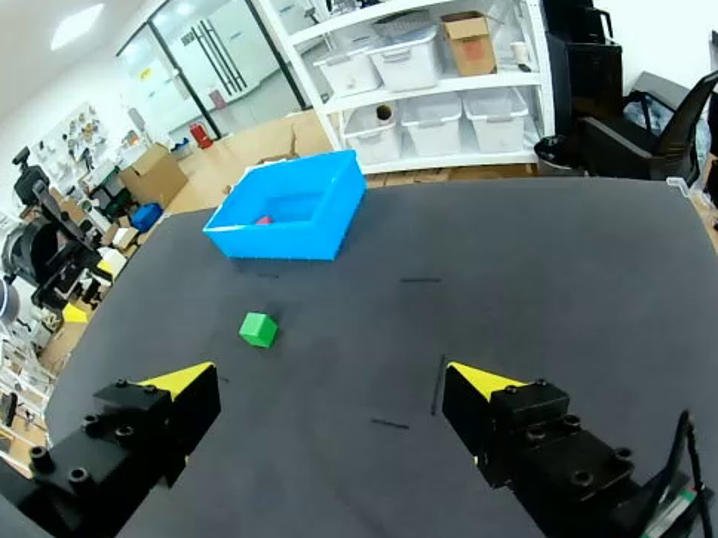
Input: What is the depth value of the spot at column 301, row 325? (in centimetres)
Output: 36.2 cm.
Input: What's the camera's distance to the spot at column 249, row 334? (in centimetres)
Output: 34.3 cm.
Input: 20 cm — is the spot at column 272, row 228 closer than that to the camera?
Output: Nope.
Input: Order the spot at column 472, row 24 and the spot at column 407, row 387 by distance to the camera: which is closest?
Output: The spot at column 407, row 387.
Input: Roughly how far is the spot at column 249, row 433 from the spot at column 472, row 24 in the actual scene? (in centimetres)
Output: 140.1 cm.
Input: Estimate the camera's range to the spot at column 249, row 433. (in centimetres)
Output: 28.6 cm.
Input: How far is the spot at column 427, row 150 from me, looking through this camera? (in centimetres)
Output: 148.4 cm.
